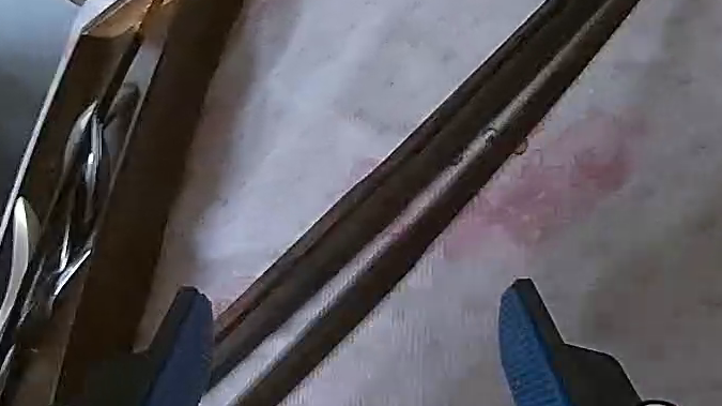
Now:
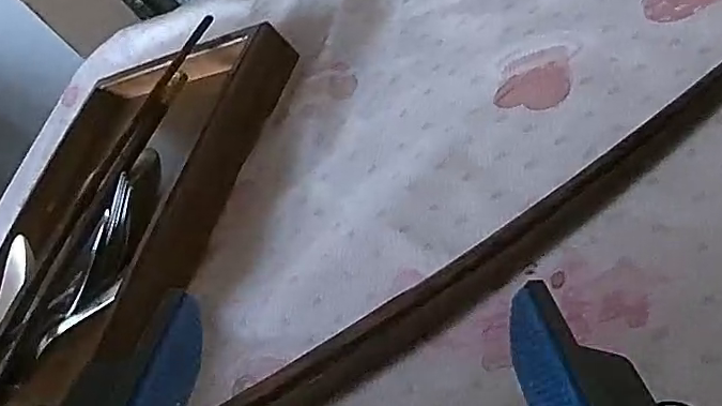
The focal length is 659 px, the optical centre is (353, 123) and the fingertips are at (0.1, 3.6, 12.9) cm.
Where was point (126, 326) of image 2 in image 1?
[106, 268]
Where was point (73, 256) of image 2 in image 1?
[61, 208]
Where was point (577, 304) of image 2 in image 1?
[543, 170]
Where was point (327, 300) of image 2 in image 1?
[286, 206]
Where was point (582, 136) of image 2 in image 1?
out of view
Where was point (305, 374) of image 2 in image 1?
[268, 290]
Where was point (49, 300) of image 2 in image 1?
[50, 258]
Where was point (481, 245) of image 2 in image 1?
[433, 116]
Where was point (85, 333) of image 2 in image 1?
[76, 282]
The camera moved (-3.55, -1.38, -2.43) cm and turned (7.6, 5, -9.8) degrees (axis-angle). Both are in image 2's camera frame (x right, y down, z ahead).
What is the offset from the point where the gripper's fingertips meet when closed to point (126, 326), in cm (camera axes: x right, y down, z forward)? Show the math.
Same point in image 1: (106, 268)
Lens distortion: large, but it mostly cancels out here
Corrected for the turn = (106, 268) rotated by (-7.6, -5, 9.8) degrees = (-3, 317)
Shift in x = -3 − 126 = -129 px
Pixels from centre = -3 − 353 = -356 px
Depth = (focal length × move right − pixels from centre × move ahead) ÷ shift = (659 × (-3.55) − (-356) × (-2.43)) ÷ (-129) = (-2339.45 − 865.08) ÷ (-129) = -3204.53 ÷ (-129) = 24.8 cm
Right of the camera ≈ -9.2 cm
Down from the camera ≈ 8.3 cm
From the fingertips = (right, down, depth) − fingertips = (-9.2, 8.3, 24.8) − (0.1, 3.6, 12.9) = (-9.3, 4.7, 11.9) cm
Would the fingertips close on that exact spot? no
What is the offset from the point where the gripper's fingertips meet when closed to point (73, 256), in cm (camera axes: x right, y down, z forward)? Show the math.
Same point in image 1: (61, 208)
Lens distortion: large, but it mostly cancels out here
Corrected for the turn = (61, 208) rotated by (-7.6, -5, 9.8) degrees = (-37, 244)
Shift in x = -37 − 73 = -110 px
Pixels from centre = -37 − 353 = -390 px
Depth = (focal length × move right − pixels from centre × move ahead) ÷ shift = (659 × (-3.55) − (-390) × (-2.43)) ÷ (-110) = (-2339.45 − 947.7) ÷ (-110) = -3287.15 ÷ (-110) = 29.9 cm
Right of the camera ≈ -13.8 cm
Down from the camera ≈ 6.6 cm
From the fingertips = (right, down, depth) − fingertips = (-13.8, 6.6, 29.9) − (0.1, 3.6, 12.9) = (-13.9, 3.0, 17.0) cm
Would the fingertips close on that exact spot? no
